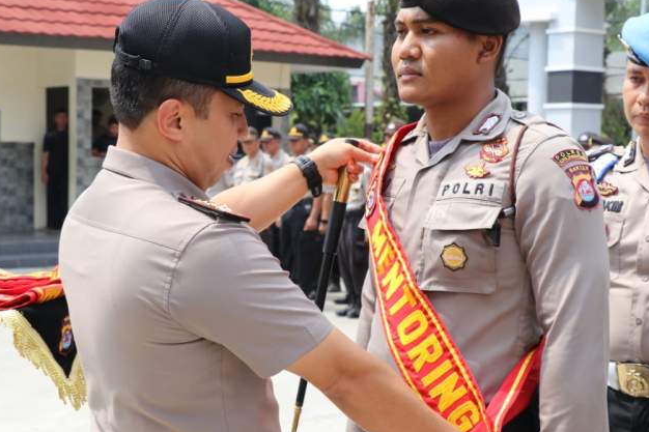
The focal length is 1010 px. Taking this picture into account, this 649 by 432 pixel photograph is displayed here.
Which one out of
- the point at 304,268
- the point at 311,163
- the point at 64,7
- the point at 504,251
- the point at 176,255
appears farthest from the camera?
the point at 64,7

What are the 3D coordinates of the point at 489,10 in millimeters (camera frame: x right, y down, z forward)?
(371, -460, 2247)

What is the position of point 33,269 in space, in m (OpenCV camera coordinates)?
(-3.31, 0.61, 11.59)

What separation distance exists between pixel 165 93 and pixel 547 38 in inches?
434

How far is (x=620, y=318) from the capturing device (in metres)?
2.70

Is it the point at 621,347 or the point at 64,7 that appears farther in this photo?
the point at 64,7

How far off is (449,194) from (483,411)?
1.59 feet

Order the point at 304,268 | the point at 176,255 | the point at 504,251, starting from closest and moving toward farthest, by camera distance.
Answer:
1. the point at 176,255
2. the point at 504,251
3. the point at 304,268

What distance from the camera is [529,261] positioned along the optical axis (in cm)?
214

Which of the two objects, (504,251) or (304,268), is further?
(304,268)

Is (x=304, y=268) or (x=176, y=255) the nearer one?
(x=176, y=255)

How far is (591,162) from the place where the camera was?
10.2 feet

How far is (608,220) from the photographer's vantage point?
2.85 metres

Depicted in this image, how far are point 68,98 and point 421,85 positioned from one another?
11092 millimetres

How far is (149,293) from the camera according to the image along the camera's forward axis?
1685 millimetres

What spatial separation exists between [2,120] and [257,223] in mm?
11172

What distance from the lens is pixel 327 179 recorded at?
270cm

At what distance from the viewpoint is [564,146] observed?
218cm

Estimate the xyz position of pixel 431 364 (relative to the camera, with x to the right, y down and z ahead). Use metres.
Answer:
(0.23, 0.32, 2.19)

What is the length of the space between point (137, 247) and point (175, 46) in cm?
36

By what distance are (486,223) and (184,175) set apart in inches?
26.2

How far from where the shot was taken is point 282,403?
605 cm

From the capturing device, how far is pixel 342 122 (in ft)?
67.9
